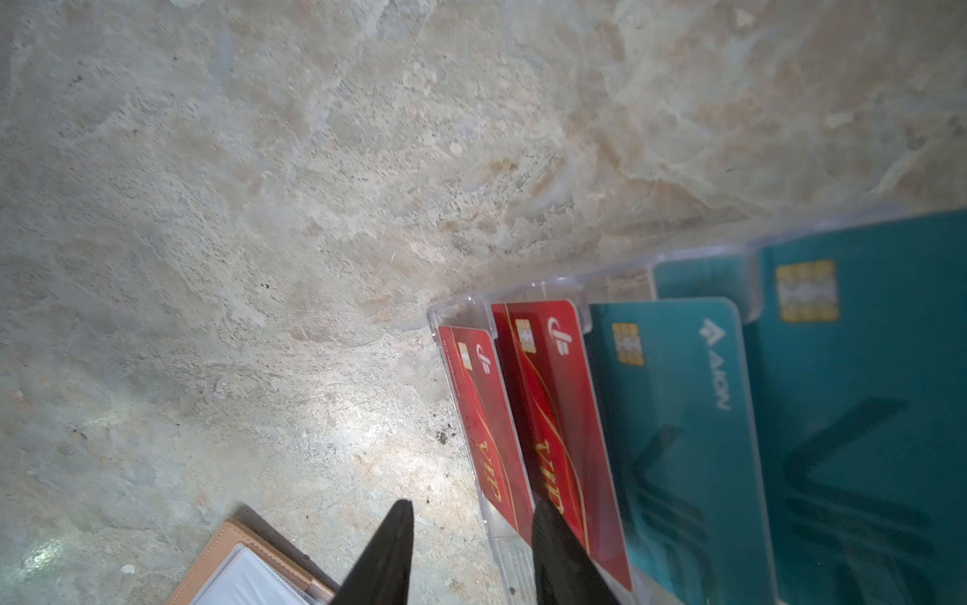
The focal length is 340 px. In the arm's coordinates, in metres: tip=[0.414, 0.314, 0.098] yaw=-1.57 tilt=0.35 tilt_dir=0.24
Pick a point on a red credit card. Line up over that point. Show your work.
Red credit card: at (475, 374)
Spot straight below the gripper: (474, 430)
Gap right in the picture ≈ 0.001 m
Gap up in the picture ≈ 0.026 m
Picture right, in the arm's axes = (cos(yaw), sin(yaw)) = (cos(-1.57), sin(-1.57)) = (0.001, -1.000)
Picture up, in the arm's axes = (-sin(yaw), cos(yaw)) = (1.000, 0.001)
Move = gap right · picture right + gap up · picture up = 0.001 · (0.001, -1.000) + 0.026 · (1.000, 0.001) = (0.026, -0.001) m
Goal = tip + move = (0.414, 0.314) + (0.026, -0.001) = (0.440, 0.313) m
Length of the move = √(0.026² + (-0.001)²) = 0.026 m
Lined up to begin with (within 0.02 m)? 0.026 ≥ 0.02, so no
